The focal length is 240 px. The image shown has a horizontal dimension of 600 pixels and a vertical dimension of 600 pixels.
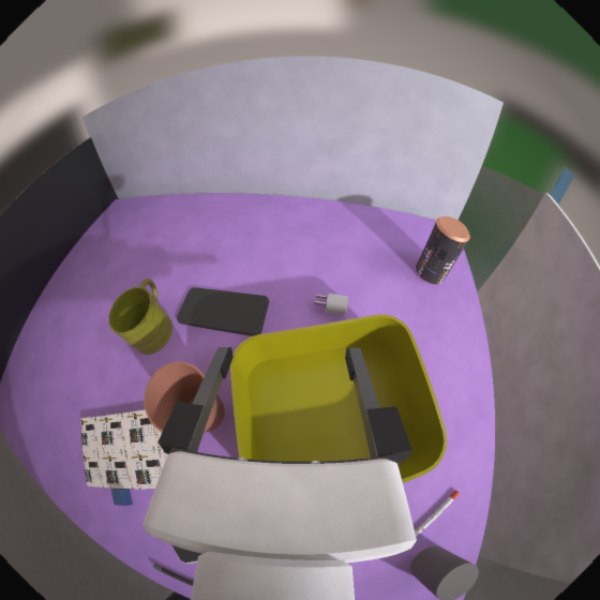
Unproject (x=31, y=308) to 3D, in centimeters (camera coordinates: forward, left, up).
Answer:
(39.9, 78.2, -2.3)

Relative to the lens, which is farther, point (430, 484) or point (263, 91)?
point (263, 91)

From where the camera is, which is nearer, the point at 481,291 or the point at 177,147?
the point at 177,147

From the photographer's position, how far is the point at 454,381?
0.318 m

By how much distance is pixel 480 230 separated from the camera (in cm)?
202.1

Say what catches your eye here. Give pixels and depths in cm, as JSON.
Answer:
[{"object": "block", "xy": [121, 496], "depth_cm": 19.7}, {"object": "plug", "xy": [333, 303], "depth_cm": 37.2}, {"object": "mug", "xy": [134, 312], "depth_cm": 36.5}, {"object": "cup", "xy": [177, 389], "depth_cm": 28.0}, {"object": "pen", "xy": [435, 513], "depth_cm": 20.2}, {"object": "phone", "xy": [224, 311], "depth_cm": 38.9}]

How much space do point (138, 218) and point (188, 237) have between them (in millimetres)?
243

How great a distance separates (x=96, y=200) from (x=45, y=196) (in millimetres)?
216

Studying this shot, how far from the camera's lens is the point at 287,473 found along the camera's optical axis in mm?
86

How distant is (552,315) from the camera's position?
13.80 inches

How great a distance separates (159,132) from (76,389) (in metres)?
0.651

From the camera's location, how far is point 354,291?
0.417 meters

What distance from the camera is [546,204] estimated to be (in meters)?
0.360

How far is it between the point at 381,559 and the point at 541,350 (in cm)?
55.4

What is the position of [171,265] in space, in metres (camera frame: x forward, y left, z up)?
(0.463, 0.270, 0.073)

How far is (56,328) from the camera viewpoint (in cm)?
37.2

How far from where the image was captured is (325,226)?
1.700 feet

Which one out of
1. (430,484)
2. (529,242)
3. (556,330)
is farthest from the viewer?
(529,242)
